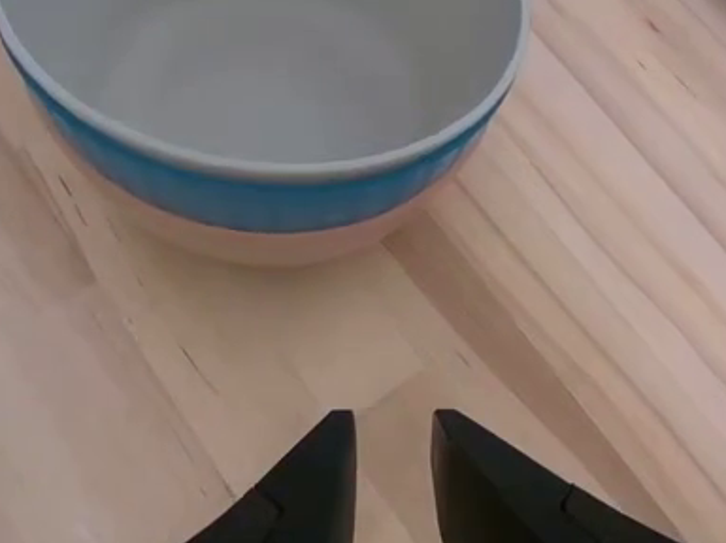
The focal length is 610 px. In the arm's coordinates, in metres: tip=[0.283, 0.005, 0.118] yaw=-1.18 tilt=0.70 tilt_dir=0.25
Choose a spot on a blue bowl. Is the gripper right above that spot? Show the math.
Blue bowl: at (293, 183)
Spot straight below the gripper: (332, 489)
Offset right in the picture ≈ -0.021 m
Offset up in the picture ≈ 0.078 m
Picture right, in the arm's axes = (cos(yaw), sin(yaw)) = (cos(-1.18), sin(-1.18)) = (0.381, -0.925)
Picture up, in the arm's axes = (-sin(yaw), cos(yaw)) = (0.925, 0.381)
Move = offset right × picture right + offset up × picture up = -0.021 × (0.381, -0.925) + 0.078 × (0.925, 0.381) = (0.064, 0.049) m
Goal = tip + move = (0.283, 0.005) + (0.064, 0.049) = (0.347, 0.054) m
Length of the move = √(0.064² + 0.049²) = 0.081 m
Lined up (within 0.02 m)? 0.081 ≥ 0.02, so no
